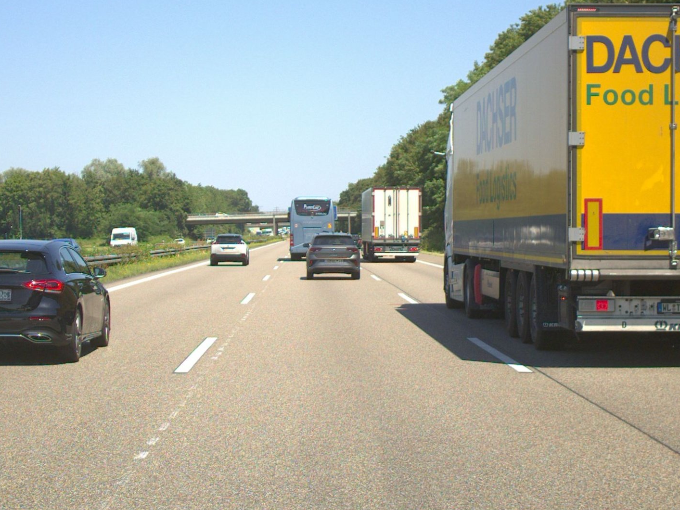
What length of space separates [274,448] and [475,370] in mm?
6713

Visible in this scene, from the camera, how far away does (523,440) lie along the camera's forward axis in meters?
12.1

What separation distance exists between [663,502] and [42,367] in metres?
10.6

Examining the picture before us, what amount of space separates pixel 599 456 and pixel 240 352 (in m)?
9.89

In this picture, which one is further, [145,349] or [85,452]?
[145,349]

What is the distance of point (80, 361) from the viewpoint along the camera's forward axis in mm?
19599

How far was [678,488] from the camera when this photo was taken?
9.94 meters

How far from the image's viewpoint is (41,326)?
16946 millimetres

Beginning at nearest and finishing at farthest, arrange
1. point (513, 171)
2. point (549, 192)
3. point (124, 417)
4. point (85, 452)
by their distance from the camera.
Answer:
point (85, 452), point (124, 417), point (549, 192), point (513, 171)

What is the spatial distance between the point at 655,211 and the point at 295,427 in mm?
5603

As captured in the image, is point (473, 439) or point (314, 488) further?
point (473, 439)

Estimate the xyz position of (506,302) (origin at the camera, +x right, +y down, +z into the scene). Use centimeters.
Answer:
(267, 76, 2647)

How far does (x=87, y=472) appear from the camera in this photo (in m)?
10.6

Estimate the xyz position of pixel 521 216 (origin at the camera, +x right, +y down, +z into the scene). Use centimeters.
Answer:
(256, -54, 2335)

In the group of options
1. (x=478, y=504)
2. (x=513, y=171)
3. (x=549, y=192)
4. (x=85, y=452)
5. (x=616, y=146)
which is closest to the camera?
(x=478, y=504)

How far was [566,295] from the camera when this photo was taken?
19.5m

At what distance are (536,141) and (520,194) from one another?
179 centimetres

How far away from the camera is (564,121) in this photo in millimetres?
19410

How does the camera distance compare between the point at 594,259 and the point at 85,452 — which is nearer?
the point at 85,452

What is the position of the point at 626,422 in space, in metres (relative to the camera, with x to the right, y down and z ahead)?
(2.30, 1.34, 13.31)

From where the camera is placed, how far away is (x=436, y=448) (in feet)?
38.7

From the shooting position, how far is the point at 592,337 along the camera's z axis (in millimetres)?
19634

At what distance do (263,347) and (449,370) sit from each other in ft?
13.1
